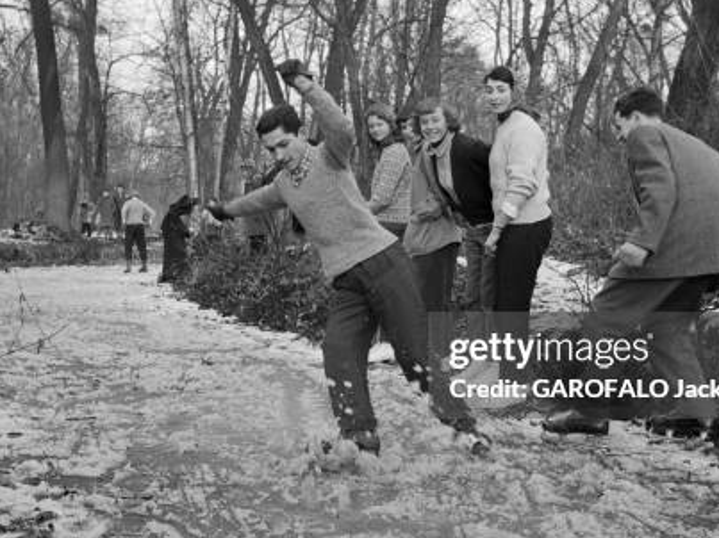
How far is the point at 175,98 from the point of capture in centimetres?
3600

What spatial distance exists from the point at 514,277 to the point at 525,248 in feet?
0.58

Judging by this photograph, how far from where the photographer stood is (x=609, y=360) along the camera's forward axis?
4953 mm

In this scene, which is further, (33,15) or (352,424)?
(33,15)

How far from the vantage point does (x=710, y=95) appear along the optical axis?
9.50 meters

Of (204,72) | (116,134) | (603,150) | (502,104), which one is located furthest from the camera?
(116,134)

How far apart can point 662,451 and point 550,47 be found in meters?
21.9

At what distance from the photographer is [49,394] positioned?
6305 millimetres

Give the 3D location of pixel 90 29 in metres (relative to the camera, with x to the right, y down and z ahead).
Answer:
(-8.91, -7.94, 31.13)

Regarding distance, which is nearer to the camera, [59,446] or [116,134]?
[59,446]

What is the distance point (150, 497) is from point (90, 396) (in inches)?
92.6

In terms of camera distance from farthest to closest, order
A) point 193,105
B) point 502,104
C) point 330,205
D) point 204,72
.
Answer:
point 204,72 > point 193,105 > point 502,104 > point 330,205

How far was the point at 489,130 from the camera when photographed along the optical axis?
41.1 metres

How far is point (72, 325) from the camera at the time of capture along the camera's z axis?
992 cm

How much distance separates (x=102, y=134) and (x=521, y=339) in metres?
30.6

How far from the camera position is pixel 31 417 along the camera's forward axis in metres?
5.58

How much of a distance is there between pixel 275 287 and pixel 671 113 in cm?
467

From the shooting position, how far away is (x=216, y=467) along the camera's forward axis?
4.67 meters

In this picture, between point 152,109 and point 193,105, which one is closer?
point 193,105

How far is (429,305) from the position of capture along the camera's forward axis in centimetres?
622

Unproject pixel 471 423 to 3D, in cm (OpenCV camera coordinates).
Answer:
(58, 79, 495)

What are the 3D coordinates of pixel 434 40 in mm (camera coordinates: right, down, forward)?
(934, -2861, 11875)

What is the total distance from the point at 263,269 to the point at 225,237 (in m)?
3.30
